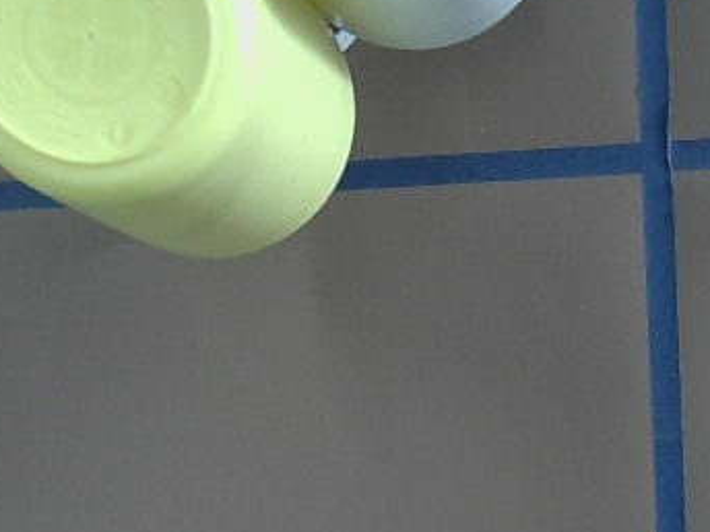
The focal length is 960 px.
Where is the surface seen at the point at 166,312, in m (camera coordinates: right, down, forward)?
(-0.064, 0.016, 0.333)

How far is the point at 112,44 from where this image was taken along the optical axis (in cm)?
17.4

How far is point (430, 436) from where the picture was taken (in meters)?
0.322

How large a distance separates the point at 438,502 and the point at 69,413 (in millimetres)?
131

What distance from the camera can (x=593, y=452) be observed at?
31.5 centimetres

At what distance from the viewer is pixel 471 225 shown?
12.64 inches

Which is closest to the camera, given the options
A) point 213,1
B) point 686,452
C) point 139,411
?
point 213,1

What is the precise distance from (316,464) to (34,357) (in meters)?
0.104

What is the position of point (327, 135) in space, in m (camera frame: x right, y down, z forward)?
(-0.006, -0.030, 0.223)

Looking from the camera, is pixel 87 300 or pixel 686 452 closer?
pixel 686 452

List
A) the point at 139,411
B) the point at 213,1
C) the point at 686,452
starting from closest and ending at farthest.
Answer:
the point at 213,1 < the point at 686,452 < the point at 139,411

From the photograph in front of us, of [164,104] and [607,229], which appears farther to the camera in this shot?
[607,229]

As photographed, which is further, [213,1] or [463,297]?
[463,297]

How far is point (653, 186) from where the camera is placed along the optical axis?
31.4 cm

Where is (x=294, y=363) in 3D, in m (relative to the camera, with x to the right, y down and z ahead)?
(-0.021, 0.033, 0.328)

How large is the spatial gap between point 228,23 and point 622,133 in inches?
7.08

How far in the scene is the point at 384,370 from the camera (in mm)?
324

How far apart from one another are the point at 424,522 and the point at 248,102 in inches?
7.50

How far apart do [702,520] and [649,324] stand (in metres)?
0.069

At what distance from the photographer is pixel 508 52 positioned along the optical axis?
32.0 centimetres

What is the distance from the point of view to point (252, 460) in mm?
329

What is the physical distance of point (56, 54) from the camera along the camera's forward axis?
17.5cm

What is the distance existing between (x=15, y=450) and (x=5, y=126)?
0.195 m
